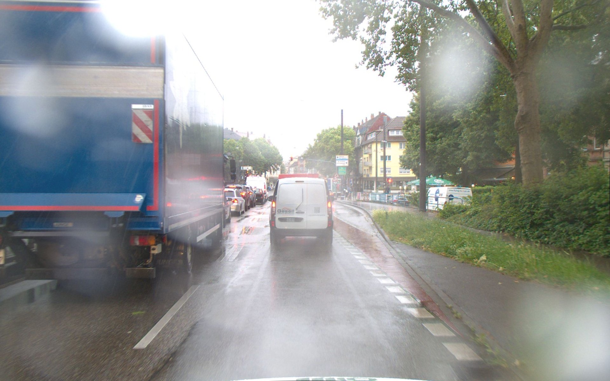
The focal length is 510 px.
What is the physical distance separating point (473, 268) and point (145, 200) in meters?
6.10

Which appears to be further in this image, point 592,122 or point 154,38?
point 592,122

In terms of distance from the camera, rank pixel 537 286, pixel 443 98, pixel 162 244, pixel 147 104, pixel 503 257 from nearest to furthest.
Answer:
1. pixel 147 104
2. pixel 162 244
3. pixel 537 286
4. pixel 503 257
5. pixel 443 98

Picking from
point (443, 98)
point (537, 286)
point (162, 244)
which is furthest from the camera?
point (443, 98)

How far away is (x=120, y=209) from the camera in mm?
6450

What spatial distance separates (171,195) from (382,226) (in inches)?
533

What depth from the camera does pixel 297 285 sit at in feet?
43.9

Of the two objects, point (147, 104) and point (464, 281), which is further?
point (464, 281)

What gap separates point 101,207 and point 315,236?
768 centimetres

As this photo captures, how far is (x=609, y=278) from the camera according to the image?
729 cm

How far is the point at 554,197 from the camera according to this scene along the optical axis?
13.2 meters

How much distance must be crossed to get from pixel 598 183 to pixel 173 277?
31.8 feet

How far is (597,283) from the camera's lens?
7.17 m

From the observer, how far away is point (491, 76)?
21.8m

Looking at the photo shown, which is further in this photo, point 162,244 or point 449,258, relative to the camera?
point 449,258

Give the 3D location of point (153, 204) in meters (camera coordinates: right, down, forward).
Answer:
(-2.00, 0.21, 6.57)

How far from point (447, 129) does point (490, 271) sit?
40.5m

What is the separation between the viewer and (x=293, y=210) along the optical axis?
13.5 m

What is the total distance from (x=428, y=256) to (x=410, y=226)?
4.92 metres

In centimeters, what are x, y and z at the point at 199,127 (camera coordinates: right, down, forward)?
(-144, -75, 670)

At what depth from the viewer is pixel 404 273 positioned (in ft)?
30.4

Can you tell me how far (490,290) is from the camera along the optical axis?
7.66m

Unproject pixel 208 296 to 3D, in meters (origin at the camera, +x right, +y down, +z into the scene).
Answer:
(-1.30, 1.34, 6.58)
